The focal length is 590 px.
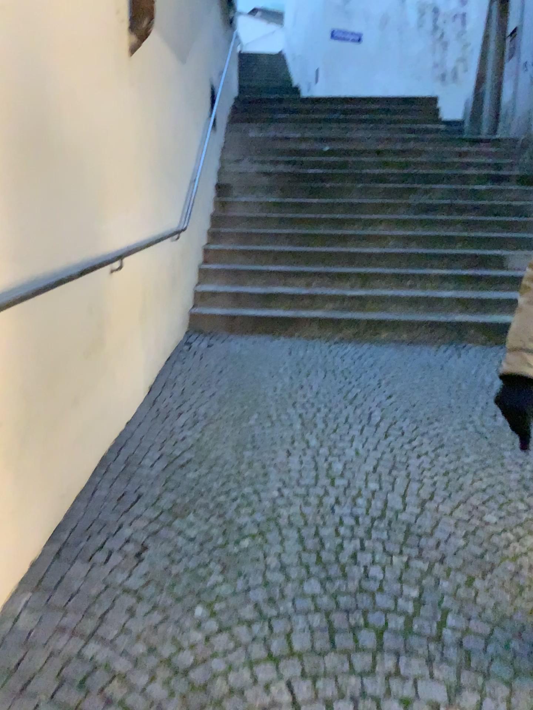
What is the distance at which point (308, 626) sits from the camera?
1621 mm

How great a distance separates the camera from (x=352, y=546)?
6.57ft

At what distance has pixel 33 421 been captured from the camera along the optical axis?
176 centimetres

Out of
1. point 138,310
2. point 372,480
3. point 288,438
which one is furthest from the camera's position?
point 138,310

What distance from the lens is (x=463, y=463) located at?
261 cm

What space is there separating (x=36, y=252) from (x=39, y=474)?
0.67 metres

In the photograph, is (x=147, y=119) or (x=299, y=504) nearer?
(x=299, y=504)

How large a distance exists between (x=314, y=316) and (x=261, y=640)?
3425 millimetres

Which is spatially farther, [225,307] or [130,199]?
[225,307]

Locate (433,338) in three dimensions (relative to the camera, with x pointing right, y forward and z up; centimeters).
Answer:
(128, 452, 7)

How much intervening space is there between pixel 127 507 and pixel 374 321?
3.08 m

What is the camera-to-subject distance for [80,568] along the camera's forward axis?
181cm

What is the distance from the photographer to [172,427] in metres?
2.86

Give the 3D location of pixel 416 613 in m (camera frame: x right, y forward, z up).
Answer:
(0.43, 1.69, -0.76)

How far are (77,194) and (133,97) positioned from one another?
95 centimetres

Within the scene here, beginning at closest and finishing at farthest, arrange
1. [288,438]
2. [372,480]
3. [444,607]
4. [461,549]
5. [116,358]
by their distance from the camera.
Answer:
1. [444,607]
2. [461,549]
3. [372,480]
4. [116,358]
5. [288,438]

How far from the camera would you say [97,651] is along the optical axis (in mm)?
1490

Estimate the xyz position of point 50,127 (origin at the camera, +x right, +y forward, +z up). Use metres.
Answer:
(-0.66, 1.82, 0.68)

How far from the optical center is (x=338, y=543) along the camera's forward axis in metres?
2.02

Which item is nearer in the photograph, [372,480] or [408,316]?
[372,480]

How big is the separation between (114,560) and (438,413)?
1.96 meters

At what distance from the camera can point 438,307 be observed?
16.2 feet

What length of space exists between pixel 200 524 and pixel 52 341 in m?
0.81
